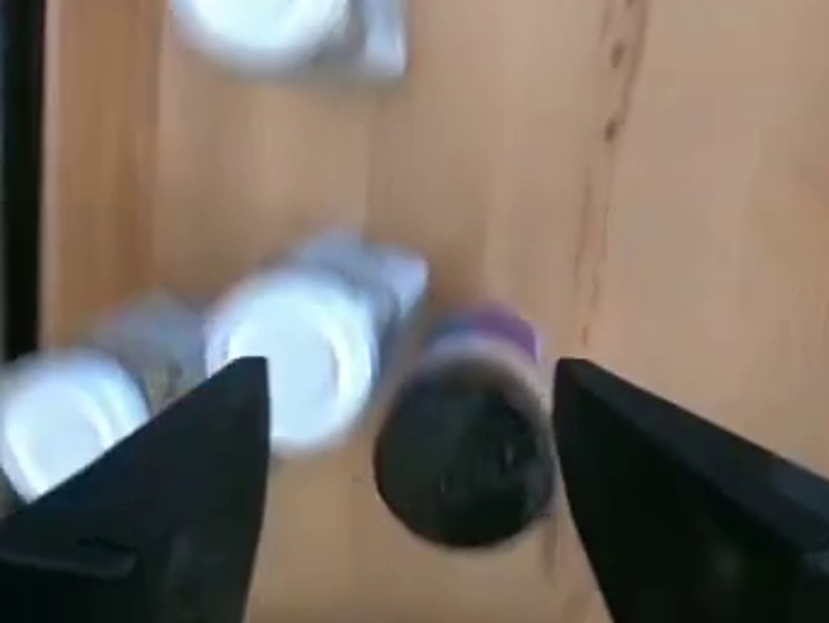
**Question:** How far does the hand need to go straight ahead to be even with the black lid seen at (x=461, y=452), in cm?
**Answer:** To be level with the black lid seen at (x=461, y=452), the gripper must still advance 6.7 cm.

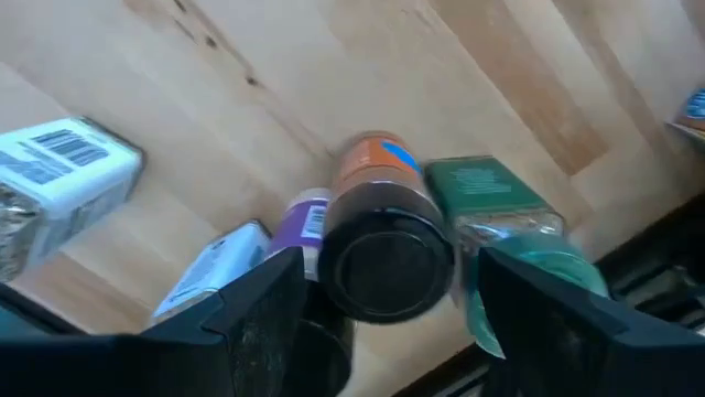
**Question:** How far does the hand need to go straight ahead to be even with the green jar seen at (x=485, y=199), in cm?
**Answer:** To be level with the green jar seen at (x=485, y=199), the gripper must still advance 4.3 cm.

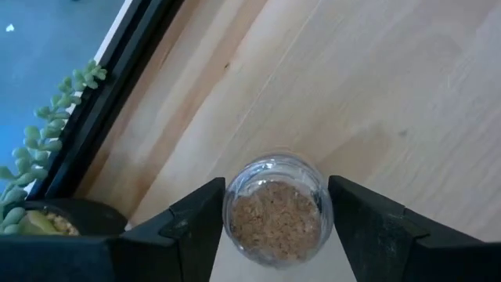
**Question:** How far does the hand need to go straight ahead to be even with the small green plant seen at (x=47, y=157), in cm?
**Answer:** To be level with the small green plant seen at (x=47, y=157), the gripper must still advance 7.5 cm.

